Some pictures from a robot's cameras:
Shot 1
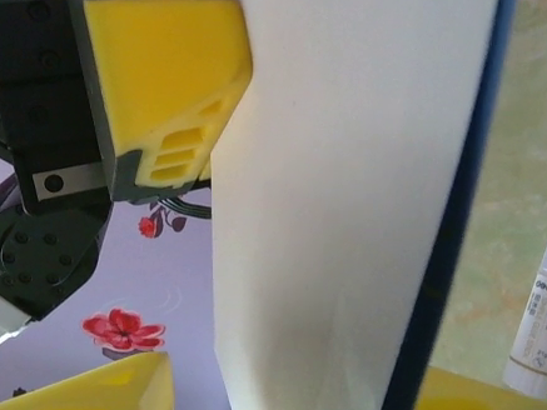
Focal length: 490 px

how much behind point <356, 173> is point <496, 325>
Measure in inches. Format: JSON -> {"estimate_in": 11.8}
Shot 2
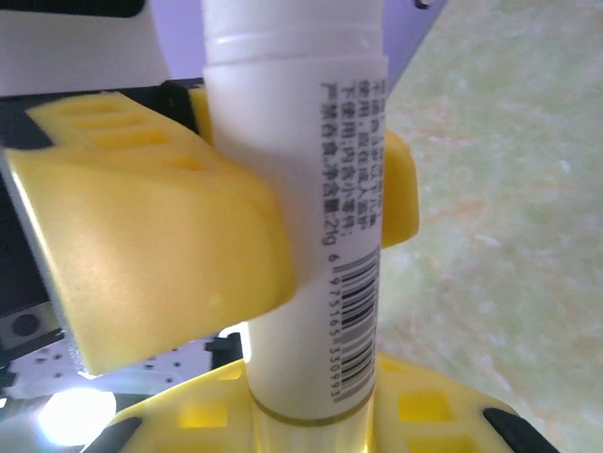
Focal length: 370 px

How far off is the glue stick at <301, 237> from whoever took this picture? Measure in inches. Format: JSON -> {"estimate_in": 1.9}
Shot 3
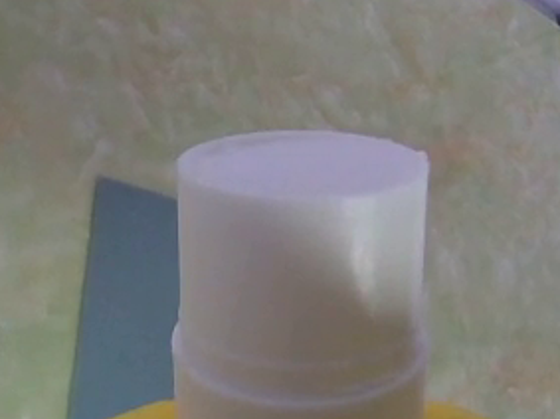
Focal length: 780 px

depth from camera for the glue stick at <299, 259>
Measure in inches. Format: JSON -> {"estimate_in": 2.5}
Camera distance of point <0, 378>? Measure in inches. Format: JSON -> {"estimate_in": 12.3}
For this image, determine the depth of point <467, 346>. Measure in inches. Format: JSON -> {"estimate_in": 21.5}
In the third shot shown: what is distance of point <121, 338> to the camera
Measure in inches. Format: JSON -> {"estimate_in": 13.9}
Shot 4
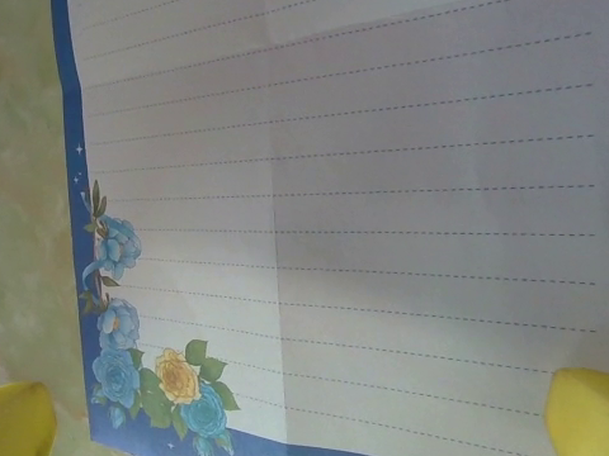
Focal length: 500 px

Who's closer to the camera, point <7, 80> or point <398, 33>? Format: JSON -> {"estimate": "point <398, 33>"}
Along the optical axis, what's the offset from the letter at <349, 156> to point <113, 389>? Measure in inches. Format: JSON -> {"estimate_in": 2.1}
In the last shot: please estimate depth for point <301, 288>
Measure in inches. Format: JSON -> {"estimate_in": 5.0}
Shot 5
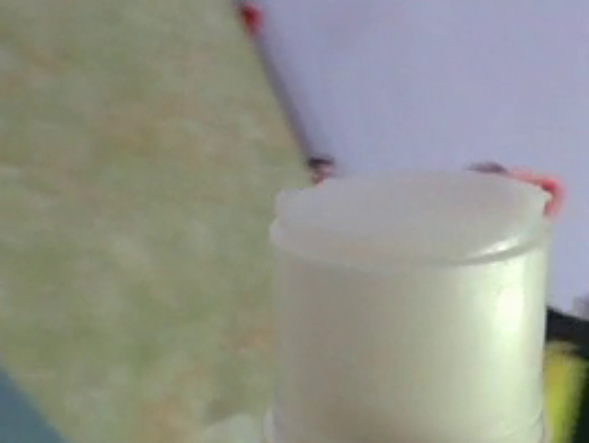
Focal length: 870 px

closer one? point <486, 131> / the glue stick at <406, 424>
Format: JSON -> {"estimate": "glue stick at <406, 424>"}
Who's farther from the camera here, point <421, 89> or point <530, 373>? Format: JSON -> {"estimate": "point <421, 89>"}
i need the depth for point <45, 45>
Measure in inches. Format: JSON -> {"estimate_in": 23.7}
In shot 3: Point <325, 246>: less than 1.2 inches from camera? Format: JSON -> {"estimate": false}
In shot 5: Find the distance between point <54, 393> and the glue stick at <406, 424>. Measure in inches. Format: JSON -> {"estimate_in": 17.5}
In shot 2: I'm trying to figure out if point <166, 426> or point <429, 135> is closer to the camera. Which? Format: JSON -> {"estimate": "point <166, 426>"}
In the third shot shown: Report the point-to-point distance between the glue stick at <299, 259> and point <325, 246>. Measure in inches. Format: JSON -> {"estimate_in": 0.1}
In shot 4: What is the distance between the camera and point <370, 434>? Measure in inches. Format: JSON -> {"estimate_in": 4.8}
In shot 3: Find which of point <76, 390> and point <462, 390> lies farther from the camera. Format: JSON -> {"estimate": "point <462, 390>"}
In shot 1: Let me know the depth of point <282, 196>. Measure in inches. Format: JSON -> {"estimate_in": 3.4}
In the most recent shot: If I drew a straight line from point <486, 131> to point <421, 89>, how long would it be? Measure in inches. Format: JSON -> {"estimate_in": 3.0}
